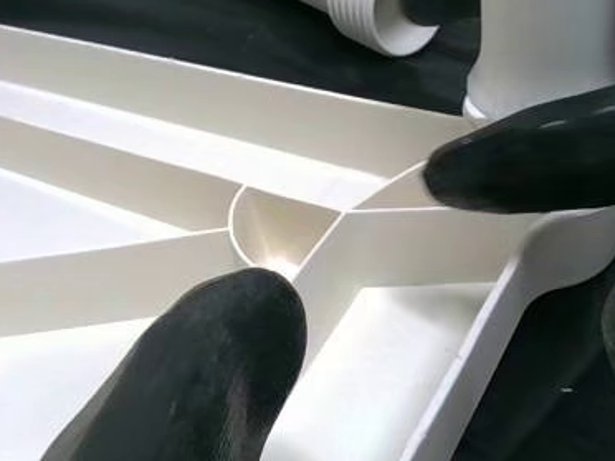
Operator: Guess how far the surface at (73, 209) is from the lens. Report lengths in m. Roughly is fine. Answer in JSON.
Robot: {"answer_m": 0.27}
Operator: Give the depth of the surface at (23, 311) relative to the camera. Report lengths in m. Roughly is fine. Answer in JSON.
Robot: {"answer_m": 0.22}
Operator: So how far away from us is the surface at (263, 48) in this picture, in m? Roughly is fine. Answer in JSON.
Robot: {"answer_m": 0.35}
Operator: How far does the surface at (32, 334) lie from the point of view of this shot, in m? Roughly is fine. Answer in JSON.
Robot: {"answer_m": 0.22}
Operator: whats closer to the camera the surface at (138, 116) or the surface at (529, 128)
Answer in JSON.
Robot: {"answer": "surface at (529, 128)"}
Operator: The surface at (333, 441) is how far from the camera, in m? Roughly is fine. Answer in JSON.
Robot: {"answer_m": 0.17}
